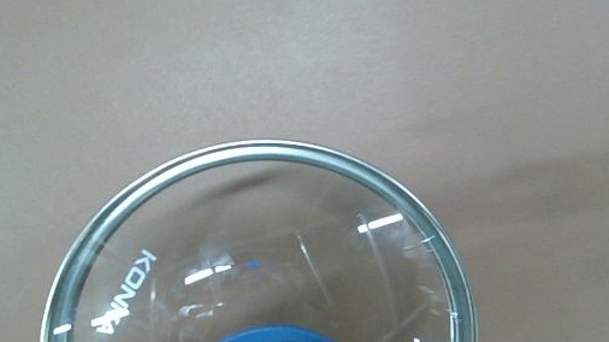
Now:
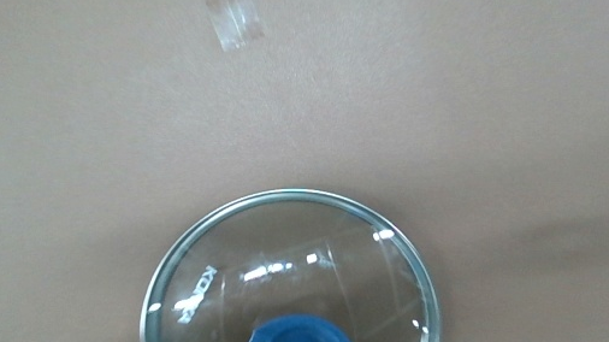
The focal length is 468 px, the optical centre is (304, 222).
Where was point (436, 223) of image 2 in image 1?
[404, 170]
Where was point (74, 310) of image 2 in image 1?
[31, 264]
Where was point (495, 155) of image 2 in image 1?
[465, 97]
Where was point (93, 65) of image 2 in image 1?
[43, 8]
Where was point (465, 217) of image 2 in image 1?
[435, 163]
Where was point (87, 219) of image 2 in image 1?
[42, 170]
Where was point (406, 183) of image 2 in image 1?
[371, 128]
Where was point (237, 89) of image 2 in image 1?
[192, 31]
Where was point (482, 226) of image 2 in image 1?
[453, 173]
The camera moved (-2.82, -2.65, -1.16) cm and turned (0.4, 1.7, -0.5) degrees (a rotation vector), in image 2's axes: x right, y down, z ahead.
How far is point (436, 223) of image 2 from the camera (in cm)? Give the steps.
In image 1: (404, 170)
Lens distortion: small
Without the rotation = (404, 170) rotated by (-0.4, -1.7, 0.5) degrees = (390, 174)
Parallax in y = 174 - 223 = -49 px
Pixels from centre = 174 - 222 = -48 px
Depth = (focal length * move down - pixels from centre * move ahead) / parallax = (468 * (-2.65) - (-48) * (-1.16)) / (-49) = (-1240.2 - 55.68) / (-49) = -1295.88 / (-49) = 26.4 cm
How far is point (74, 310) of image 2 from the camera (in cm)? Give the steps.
In image 1: (31, 264)
Lens distortion: small
Without the rotation = (31, 264) rotated by (-0.4, -1.7, 0.5) degrees = (11, 266)
Parallax in x = 11 - 74 = -63 px
Pixels from centre = 11 - 304 = -293 px
Depth = (focal length * move right - pixels from centre * move ahead) / parallax = (468 * (-2.82) - (-293) * (-1.16)) / (-63) = (-1319.76 - 339.88) / (-63) = -1659.64 / (-63) = 26.3 cm
